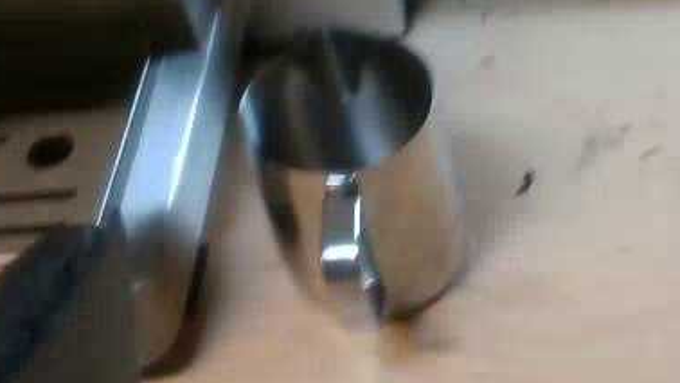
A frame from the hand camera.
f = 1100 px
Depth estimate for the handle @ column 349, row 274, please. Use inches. About 14.0 inches from the camera.
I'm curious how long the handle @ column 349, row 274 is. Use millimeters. Around 43 millimeters long.
